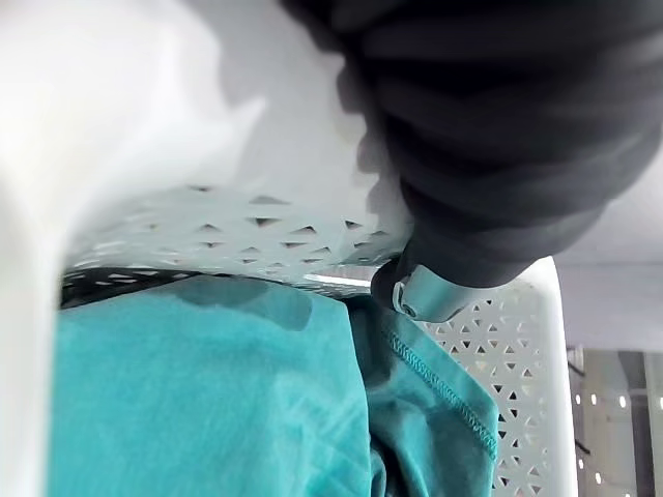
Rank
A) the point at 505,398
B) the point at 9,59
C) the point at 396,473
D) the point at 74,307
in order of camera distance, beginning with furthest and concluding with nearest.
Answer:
the point at 505,398, the point at 396,473, the point at 74,307, the point at 9,59

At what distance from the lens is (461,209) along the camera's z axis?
2.37 inches

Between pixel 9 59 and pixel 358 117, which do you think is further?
pixel 358 117

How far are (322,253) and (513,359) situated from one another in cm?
16.2

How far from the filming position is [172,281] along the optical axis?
0.331 ft

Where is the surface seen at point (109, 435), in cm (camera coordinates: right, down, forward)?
(-5.6, 4.3, 7.6)

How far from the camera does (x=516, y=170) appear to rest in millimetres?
53

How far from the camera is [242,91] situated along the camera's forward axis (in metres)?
0.053

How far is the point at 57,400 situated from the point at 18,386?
0.029 metres

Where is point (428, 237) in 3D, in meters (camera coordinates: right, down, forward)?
(0.020, -0.004, 0.069)

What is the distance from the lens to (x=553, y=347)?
0.608 feet

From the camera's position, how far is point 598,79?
42 mm

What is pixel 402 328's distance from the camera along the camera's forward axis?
0.165 meters

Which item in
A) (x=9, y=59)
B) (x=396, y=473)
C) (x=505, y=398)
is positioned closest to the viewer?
(x=9, y=59)

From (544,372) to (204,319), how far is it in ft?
0.629

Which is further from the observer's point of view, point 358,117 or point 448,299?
point 448,299

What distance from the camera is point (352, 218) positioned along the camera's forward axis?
7.8 cm

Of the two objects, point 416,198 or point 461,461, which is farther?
point 461,461

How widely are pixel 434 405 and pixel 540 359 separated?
82mm

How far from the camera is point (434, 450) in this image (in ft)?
0.472

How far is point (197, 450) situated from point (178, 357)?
26mm

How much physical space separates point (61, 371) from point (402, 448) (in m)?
0.128

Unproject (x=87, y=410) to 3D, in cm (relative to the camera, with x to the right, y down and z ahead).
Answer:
(-6.0, 3.7, 7.5)
